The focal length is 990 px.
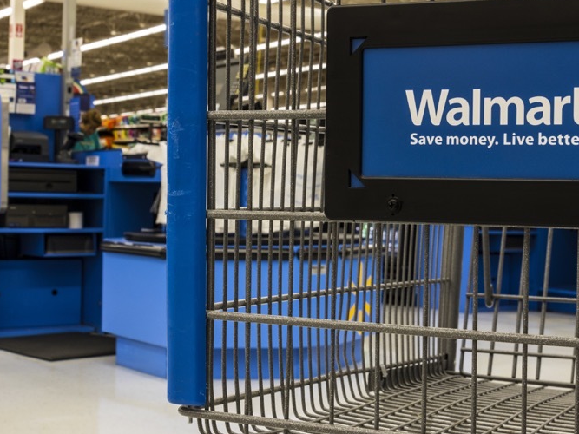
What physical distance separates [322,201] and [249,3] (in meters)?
0.27

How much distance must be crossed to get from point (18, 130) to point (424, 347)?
5.76 metres

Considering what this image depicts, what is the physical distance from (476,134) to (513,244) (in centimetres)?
675

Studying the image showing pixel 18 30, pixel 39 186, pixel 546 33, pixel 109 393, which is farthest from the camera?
pixel 18 30

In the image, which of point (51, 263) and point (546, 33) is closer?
point (546, 33)

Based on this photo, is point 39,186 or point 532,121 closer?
point 532,121

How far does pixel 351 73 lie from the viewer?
1054 mm

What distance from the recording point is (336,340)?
1.32m

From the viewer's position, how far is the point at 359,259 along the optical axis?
151cm

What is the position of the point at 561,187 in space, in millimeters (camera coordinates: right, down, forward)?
(268, -30, 969)

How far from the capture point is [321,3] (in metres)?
1.44

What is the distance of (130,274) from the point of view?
508 cm

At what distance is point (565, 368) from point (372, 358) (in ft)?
12.6

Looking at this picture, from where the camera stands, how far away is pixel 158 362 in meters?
4.86

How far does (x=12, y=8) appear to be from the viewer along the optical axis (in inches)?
654

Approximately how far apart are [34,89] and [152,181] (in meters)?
1.12

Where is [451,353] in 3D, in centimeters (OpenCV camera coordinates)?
(28, 24, 172)

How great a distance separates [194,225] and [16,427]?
9.05 ft

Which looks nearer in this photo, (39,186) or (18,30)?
(39,186)

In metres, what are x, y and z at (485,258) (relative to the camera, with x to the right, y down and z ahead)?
(0.27, 0.06, 1.34)

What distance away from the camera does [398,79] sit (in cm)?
103

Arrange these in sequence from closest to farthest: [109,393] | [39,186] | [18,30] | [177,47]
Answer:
[177,47]
[109,393]
[39,186]
[18,30]

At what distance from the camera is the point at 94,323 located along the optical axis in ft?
21.4
